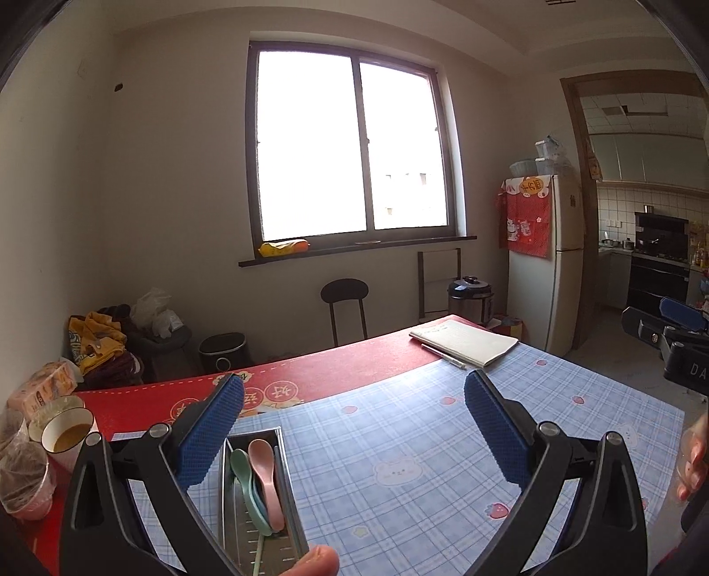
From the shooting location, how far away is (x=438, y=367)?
57.6 centimetres

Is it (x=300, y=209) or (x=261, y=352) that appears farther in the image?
(x=300, y=209)

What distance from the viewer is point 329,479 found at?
31.1cm

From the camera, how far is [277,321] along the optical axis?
4.449ft

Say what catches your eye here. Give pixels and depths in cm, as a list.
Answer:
- red mat (284, 381): 57.4 cm

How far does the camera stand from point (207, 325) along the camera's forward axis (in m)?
1.208

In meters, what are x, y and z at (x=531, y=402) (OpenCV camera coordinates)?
(0.330, 0.198, 0.394)

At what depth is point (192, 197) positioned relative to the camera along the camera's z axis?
109.2cm

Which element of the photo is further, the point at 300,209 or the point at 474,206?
the point at 474,206

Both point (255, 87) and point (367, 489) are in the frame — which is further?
point (255, 87)

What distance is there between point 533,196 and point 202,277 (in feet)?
6.751

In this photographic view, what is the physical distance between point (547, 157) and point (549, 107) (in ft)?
2.738

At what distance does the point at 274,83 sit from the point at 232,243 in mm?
1012

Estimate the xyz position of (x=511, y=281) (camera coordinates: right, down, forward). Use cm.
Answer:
(120.5, -10.1, 182.0)

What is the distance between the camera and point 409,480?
29.8cm

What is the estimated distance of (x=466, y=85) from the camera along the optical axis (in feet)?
5.116

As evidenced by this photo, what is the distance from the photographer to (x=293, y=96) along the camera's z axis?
4.202ft

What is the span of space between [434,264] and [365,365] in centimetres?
124.7
